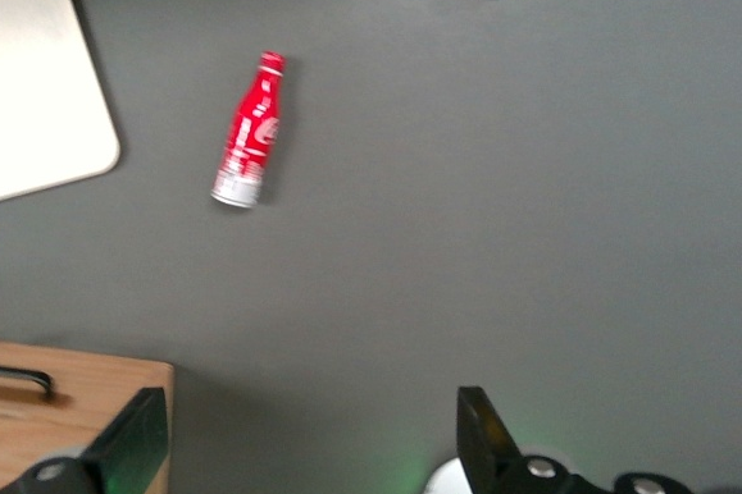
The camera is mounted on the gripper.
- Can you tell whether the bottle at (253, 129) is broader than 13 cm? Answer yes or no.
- No
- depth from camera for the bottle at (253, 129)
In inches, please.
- 23.1 in
